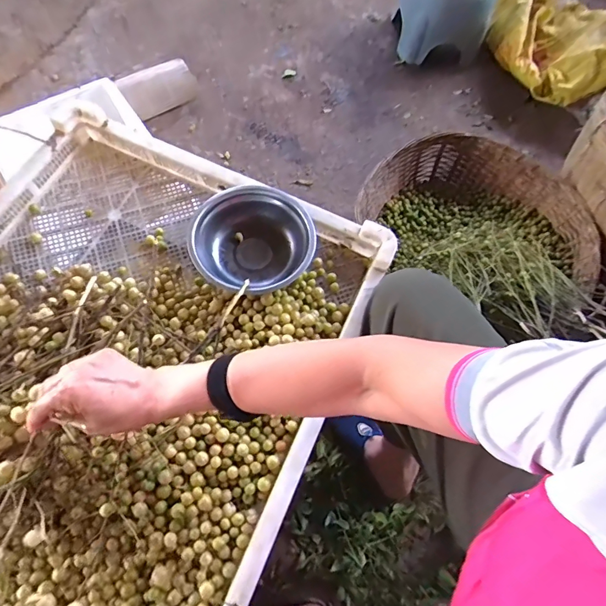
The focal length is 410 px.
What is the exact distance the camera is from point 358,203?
79.7 centimetres

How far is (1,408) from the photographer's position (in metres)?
0.454

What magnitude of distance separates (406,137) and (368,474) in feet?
2.474

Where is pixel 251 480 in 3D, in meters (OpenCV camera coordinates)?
(-0.064, 0.219, 0.512)

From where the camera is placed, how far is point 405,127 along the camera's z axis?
0.987 m

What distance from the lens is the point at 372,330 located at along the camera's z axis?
0.564 meters

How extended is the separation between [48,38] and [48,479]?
113.1cm

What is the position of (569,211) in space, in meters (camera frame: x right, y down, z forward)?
(0.472, -0.161, 0.734)

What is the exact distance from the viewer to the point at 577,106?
2.512 ft

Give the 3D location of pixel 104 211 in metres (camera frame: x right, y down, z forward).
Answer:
(-0.305, -0.141, 0.637)

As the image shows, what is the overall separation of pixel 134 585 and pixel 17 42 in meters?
1.244

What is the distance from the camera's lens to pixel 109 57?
1.060 meters

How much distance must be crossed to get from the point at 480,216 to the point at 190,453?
26.76 inches

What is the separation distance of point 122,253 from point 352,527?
0.601 meters

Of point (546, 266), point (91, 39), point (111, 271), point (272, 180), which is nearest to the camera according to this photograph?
point (111, 271)

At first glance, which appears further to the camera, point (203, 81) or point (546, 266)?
point (203, 81)

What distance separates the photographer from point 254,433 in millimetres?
531

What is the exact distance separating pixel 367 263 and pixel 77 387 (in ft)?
1.423

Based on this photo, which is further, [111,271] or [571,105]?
[571,105]

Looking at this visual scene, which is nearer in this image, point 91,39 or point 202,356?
point 202,356

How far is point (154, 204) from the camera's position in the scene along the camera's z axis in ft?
2.129

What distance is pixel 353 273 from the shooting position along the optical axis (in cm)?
64.6

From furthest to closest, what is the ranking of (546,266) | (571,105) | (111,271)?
(571,105), (546,266), (111,271)
